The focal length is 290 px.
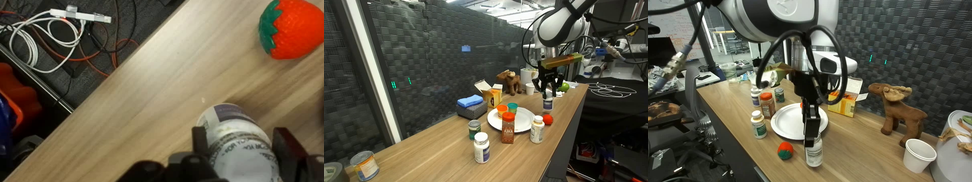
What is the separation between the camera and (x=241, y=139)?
0.476 ft

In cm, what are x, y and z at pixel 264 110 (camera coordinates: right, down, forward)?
(9.0, 1.7, 24.9)

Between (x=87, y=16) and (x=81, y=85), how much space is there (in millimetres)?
337

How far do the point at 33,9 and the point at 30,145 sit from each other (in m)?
0.65

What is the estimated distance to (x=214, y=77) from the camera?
255 millimetres

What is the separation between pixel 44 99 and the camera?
144.1 cm

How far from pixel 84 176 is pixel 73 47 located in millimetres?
1241

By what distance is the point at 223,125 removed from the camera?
0.17m

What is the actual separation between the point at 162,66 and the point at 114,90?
0.05m

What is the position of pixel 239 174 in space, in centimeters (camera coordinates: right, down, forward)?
(3.9, 4.3, 14.5)

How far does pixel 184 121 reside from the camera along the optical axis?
269 millimetres

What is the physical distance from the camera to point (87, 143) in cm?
29.9

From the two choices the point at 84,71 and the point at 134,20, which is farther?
the point at 84,71

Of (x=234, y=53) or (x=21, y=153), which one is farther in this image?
(x=21, y=153)

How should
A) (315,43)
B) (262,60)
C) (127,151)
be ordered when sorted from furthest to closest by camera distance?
1. (127,151)
2. (262,60)
3. (315,43)

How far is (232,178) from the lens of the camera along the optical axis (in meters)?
0.14

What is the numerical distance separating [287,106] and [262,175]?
0.388 feet

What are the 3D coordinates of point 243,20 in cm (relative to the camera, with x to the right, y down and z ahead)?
(6.7, -5.8, 24.0)

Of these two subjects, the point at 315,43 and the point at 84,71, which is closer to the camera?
the point at 315,43

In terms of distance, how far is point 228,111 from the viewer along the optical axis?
19.3cm

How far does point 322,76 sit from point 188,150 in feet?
0.43

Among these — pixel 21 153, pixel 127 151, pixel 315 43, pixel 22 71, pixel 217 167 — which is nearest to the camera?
pixel 217 167

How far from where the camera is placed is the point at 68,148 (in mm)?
305
